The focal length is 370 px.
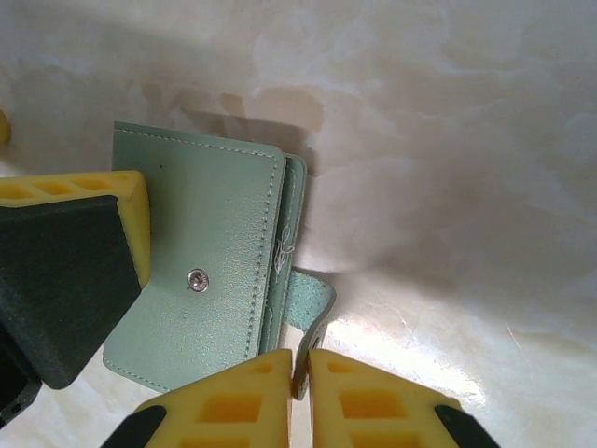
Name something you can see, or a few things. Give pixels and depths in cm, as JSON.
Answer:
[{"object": "card holder", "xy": [210, 252], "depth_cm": 13.2}]

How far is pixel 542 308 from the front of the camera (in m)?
0.11

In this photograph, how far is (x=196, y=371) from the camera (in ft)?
0.47

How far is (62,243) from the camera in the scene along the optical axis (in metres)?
0.09

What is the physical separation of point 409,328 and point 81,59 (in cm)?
16.9

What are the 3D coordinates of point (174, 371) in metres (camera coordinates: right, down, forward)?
(-0.050, 0.058, 0.147)

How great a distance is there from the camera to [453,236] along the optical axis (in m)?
0.12

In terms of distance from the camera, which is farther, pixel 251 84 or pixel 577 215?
pixel 251 84

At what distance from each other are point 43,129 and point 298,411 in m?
0.17

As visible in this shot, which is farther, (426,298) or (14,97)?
(14,97)

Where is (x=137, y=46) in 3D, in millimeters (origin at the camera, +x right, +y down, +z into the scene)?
(-63, -71, 142)

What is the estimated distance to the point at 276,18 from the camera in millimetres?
122

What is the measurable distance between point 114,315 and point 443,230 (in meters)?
0.11

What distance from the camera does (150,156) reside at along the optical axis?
13.4cm

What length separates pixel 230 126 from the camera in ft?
0.44

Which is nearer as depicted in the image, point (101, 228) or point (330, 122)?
point (101, 228)

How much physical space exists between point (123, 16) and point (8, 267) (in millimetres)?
111

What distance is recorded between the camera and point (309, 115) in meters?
0.12
